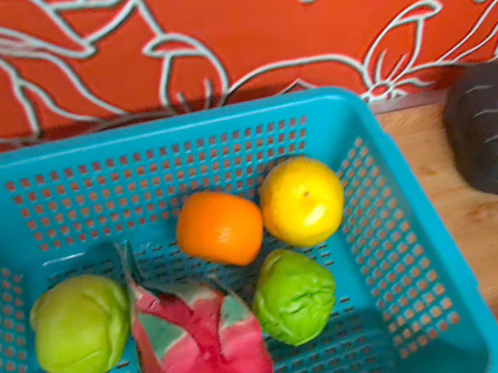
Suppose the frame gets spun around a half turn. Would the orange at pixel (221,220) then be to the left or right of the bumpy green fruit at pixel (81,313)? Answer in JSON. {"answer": "left"}
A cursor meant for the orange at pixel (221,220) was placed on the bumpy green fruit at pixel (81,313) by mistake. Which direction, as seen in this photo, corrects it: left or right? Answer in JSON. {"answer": "right"}
